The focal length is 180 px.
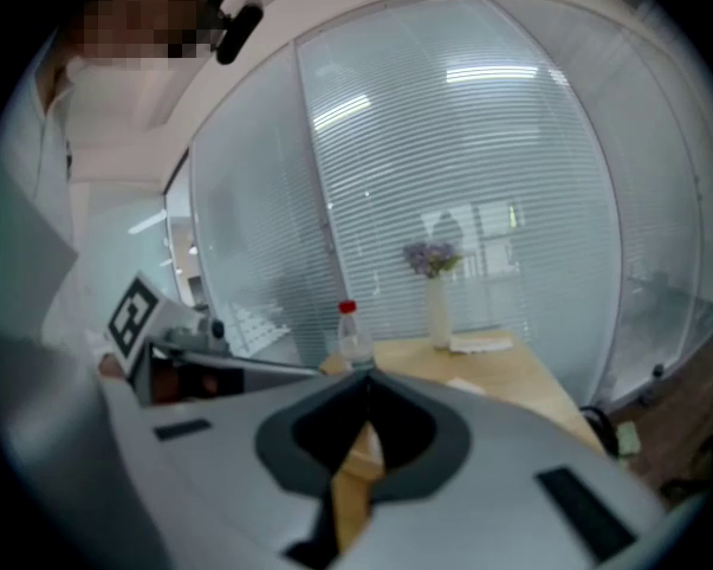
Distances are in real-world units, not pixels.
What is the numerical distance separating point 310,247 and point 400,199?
1.217 ft

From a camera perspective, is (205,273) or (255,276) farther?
(205,273)

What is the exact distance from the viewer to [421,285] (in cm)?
55.3

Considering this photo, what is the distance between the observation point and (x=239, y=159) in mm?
729

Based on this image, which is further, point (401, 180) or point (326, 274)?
point (326, 274)

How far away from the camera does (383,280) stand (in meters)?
0.60

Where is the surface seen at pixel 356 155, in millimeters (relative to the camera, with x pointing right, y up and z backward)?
(-3, 446, -533)

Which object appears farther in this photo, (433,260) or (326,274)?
(326,274)

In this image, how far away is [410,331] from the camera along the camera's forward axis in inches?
23.43

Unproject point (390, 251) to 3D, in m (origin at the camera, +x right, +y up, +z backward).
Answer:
(0.112, 0.111, -0.568)

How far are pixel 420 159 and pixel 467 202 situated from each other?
19.9 centimetres

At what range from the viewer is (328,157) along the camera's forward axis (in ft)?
1.87

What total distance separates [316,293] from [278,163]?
1.924 ft

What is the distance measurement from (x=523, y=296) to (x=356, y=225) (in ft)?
1.97

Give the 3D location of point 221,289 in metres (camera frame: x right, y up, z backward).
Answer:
(-0.860, -0.025, -0.987)

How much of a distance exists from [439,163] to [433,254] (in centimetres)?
31.1

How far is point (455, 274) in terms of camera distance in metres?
0.51

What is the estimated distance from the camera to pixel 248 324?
938 millimetres

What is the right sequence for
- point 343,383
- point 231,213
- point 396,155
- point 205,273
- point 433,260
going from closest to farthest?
point 343,383 → point 433,260 → point 396,155 → point 231,213 → point 205,273

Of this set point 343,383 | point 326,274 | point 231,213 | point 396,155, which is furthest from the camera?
point 231,213

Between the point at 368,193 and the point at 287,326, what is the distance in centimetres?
67.6

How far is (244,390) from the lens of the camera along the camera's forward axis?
0.299 feet

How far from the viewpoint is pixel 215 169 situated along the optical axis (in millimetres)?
819
